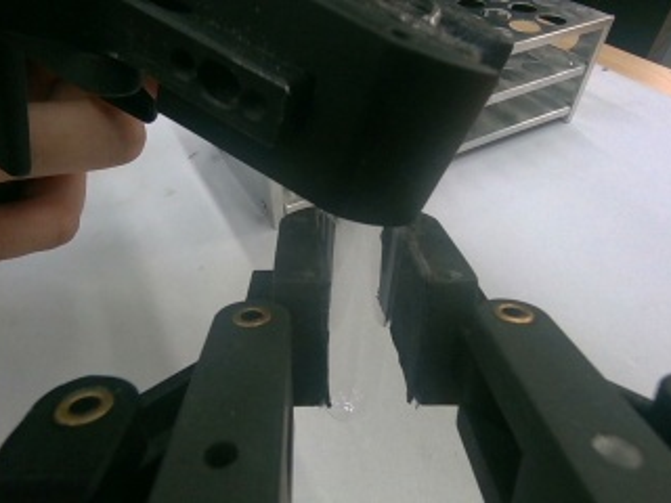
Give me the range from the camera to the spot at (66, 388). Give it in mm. around 60 millimeters
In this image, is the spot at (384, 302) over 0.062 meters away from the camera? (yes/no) yes
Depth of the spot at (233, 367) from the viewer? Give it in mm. around 61 millimeters
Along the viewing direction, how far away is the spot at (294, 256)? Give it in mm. around 84 millimeters
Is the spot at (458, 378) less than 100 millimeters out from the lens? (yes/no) yes
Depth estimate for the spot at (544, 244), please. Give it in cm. around 25.3 centimeters
